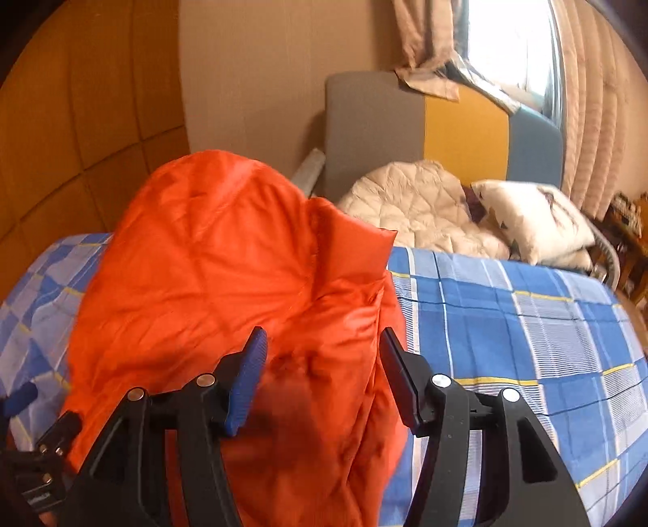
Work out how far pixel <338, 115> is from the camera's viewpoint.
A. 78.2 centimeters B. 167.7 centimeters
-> A
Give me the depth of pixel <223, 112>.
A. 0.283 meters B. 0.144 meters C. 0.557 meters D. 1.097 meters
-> D
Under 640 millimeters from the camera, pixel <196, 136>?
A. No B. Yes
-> A
